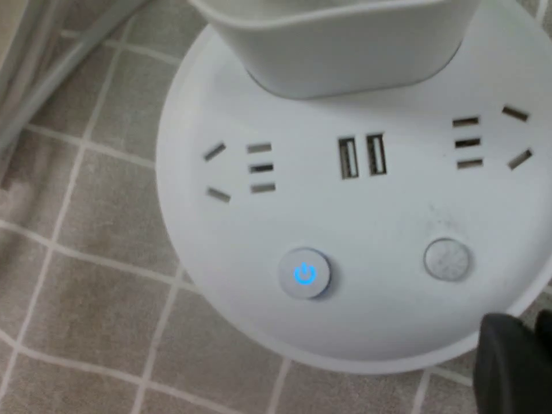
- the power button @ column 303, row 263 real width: 15 millimetres
